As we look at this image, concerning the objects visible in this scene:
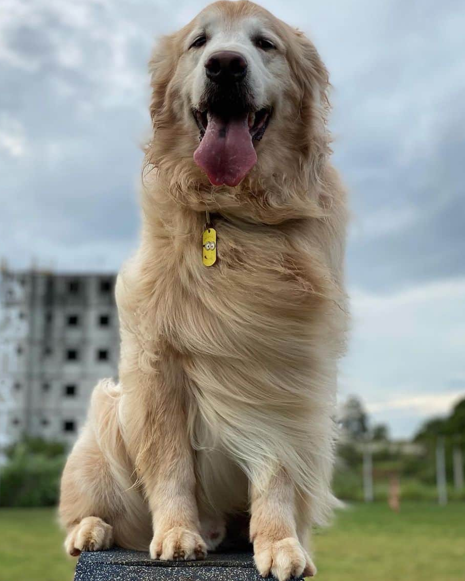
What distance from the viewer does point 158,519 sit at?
267cm

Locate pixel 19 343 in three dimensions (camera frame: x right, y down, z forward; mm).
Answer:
(-11421, 2825, 38448)

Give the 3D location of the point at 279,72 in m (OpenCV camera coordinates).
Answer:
(0.18, -0.85, 2.80)

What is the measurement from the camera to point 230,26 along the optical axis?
2.77 m

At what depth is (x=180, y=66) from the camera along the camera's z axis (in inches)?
113

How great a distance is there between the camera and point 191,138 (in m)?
2.83

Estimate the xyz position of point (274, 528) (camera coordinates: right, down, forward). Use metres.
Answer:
(0.15, 0.86, 2.56)

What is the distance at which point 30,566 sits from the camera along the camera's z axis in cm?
1086

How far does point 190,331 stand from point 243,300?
23 cm

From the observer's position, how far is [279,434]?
273 centimetres

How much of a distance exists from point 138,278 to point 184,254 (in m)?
0.23

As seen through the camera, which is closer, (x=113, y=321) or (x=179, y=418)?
(x=179, y=418)

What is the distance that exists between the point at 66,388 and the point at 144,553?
38520 millimetres

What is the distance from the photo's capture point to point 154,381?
2.69m

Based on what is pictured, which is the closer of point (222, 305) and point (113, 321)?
point (222, 305)

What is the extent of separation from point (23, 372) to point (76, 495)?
37.3m

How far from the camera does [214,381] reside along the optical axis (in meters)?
2.66

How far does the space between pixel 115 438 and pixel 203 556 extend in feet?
2.14

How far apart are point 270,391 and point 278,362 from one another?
4.5 inches

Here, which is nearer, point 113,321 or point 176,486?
point 176,486

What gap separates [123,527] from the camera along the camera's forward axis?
9.91 ft
